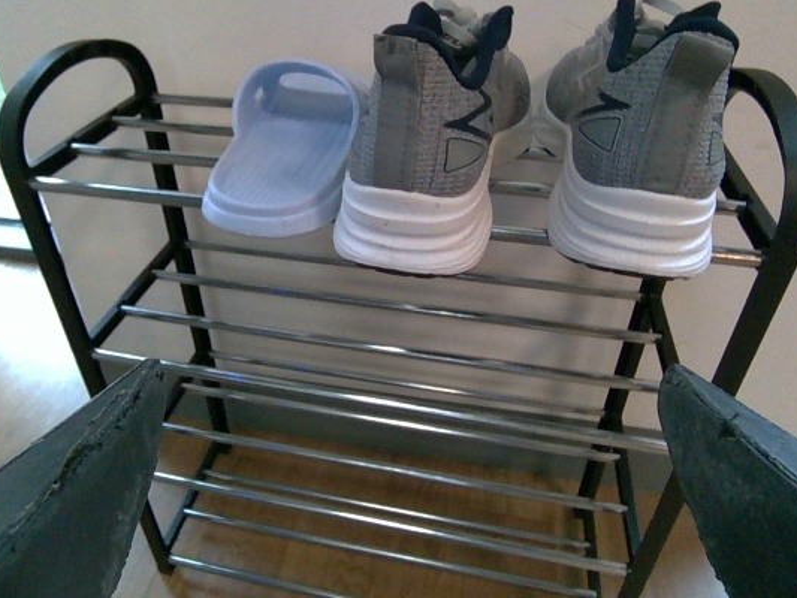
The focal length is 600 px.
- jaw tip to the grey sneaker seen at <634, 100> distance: 22.1 cm
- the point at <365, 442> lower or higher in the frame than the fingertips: lower
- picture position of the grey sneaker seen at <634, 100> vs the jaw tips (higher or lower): higher
